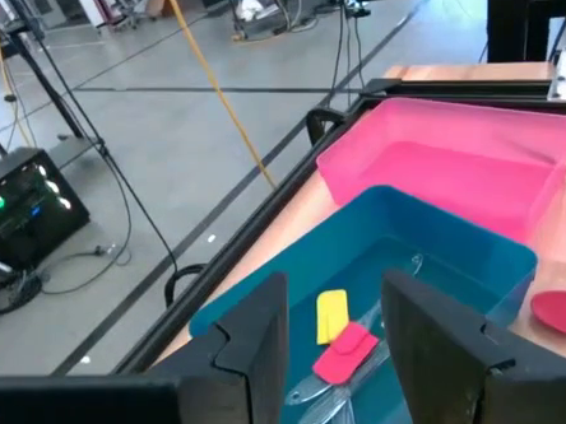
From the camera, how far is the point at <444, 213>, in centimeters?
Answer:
Around 38.7 cm.
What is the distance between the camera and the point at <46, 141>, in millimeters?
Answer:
Roughly 3378 mm.
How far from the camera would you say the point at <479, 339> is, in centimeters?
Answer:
Looks like 6.6 cm.
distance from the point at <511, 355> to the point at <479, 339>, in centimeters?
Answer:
Close to 0.6 cm.
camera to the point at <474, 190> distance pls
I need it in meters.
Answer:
Somewhere near 0.496 m.
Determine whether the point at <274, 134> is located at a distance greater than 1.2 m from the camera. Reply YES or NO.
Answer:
YES
